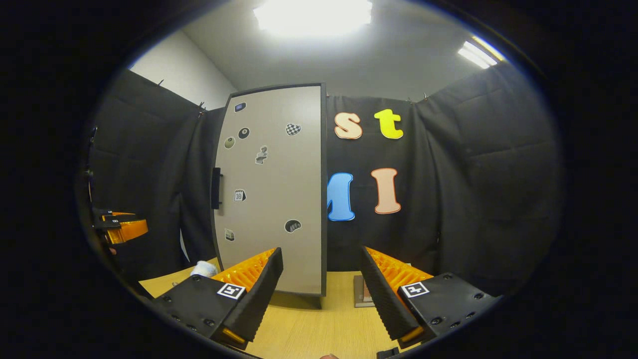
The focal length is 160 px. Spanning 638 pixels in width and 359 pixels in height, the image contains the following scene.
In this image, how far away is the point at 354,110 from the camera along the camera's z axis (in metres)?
1.100

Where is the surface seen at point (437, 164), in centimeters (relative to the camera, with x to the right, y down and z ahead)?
(71.2, -12.9, 76.8)

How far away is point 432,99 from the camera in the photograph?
782 mm

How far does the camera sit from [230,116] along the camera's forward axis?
0.495m

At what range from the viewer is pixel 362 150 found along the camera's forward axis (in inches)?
40.32

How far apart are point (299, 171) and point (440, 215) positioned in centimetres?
80.4

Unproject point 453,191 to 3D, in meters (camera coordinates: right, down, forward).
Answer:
(0.712, 0.049, 0.633)

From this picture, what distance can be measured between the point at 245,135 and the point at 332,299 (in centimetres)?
77.0

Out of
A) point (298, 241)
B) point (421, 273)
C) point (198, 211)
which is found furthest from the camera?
point (198, 211)

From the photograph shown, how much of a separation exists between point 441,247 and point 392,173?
612mm

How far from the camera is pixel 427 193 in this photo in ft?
2.709

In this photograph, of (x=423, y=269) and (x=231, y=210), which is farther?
(x=423, y=269)

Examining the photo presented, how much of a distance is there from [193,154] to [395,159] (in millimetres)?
1460

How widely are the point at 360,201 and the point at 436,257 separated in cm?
63.6

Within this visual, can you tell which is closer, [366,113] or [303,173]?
[303,173]

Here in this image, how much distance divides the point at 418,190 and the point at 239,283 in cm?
105.1

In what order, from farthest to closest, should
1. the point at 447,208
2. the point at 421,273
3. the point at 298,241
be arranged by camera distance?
the point at 447,208, the point at 298,241, the point at 421,273

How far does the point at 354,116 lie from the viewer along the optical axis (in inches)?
42.62

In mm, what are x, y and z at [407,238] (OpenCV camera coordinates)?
(565, 401, 859)

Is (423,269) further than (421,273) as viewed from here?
Yes

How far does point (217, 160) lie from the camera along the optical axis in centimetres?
47.1

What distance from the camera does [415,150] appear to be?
93.9 cm

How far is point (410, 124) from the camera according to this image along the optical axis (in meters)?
1.000
